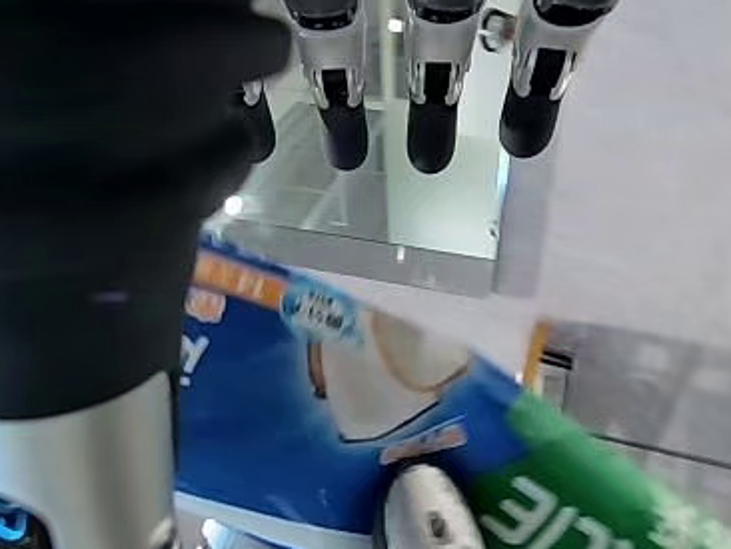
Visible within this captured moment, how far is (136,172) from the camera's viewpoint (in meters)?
0.057

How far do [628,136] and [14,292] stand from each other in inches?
22.89

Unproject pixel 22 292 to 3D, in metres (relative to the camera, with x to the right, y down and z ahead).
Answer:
(-0.031, 0.002, 0.056)

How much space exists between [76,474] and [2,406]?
12 millimetres

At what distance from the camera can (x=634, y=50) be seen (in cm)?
51.7

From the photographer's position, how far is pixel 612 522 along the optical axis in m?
0.139

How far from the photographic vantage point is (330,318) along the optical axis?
0.146 m

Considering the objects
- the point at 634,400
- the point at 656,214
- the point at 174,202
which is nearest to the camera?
the point at 174,202

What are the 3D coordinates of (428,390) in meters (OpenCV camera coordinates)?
(0.014, 0.027, 0.144)

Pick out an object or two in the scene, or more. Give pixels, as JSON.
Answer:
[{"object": "tube", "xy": [364, 422]}]

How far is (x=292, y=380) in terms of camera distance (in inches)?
5.49

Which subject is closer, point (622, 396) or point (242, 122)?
point (242, 122)

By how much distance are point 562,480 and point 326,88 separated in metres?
0.112

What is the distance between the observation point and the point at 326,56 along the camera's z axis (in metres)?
0.153

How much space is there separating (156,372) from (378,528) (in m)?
0.079

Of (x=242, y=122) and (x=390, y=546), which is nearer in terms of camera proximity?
(x=242, y=122)

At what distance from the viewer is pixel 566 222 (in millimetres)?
638

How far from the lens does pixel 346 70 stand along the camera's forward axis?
15.9 cm
